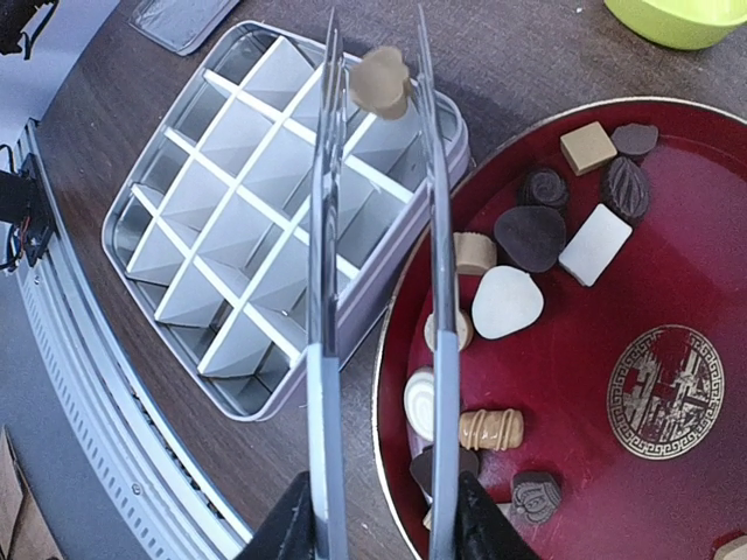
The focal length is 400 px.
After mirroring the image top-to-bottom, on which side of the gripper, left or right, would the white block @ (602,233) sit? right
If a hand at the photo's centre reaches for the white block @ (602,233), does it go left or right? right
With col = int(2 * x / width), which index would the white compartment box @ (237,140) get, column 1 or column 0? column 0
